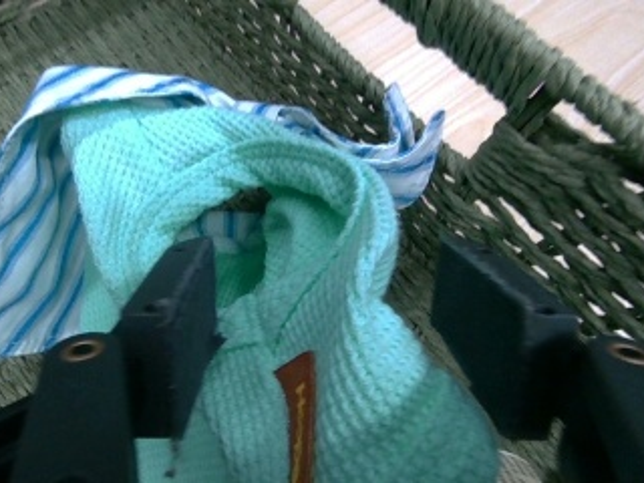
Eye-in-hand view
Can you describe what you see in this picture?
Two black gripper fingers are over a crumpled mint-green textured cloth and a blue-and-white striped cloth, which lie on a dark green woven surface with a light wood-look surface visible beyond it.
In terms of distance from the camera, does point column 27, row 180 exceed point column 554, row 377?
yes
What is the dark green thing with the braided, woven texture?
It looks like a woven basket or a piece of woven furniture.
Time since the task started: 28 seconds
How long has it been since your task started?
It has been 28 seconds since the task started.
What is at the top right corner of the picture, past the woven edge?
It is a light-coloured surface with a wood-grain look.
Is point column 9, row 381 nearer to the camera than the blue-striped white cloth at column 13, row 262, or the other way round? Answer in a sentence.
Comparing how far the blue-striped white cloth at column 13, row 262 and point column 9, row 381 are from the camera, the nearer is the blue-striped white cloth at column 13, row 262.
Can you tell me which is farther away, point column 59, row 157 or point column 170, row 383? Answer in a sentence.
Between point column 59, row 157 and point column 170, row 383, the one lying at greater depth is point column 59, row 157.
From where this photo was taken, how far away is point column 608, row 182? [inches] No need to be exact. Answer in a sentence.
The distance between the camera and point column 608, row 182 comes out to 4 inches.
